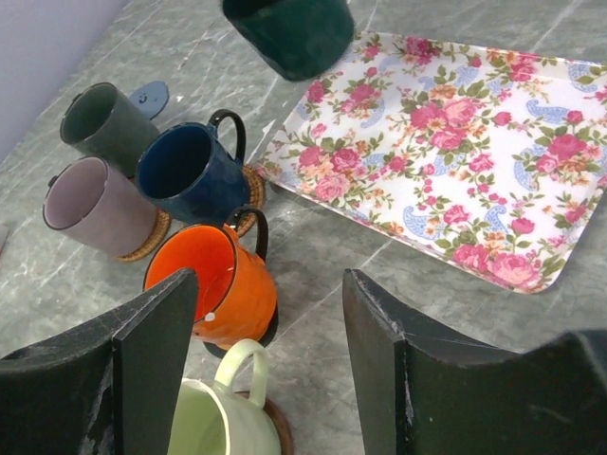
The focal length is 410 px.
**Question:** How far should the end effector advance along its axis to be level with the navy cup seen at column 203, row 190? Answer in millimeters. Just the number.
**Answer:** 186

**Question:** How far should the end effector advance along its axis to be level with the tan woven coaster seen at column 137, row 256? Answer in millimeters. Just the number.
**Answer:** 197

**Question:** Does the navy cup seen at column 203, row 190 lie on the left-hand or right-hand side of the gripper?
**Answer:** left

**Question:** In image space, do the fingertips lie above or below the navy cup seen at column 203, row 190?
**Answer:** Below

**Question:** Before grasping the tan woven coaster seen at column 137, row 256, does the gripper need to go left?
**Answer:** Yes

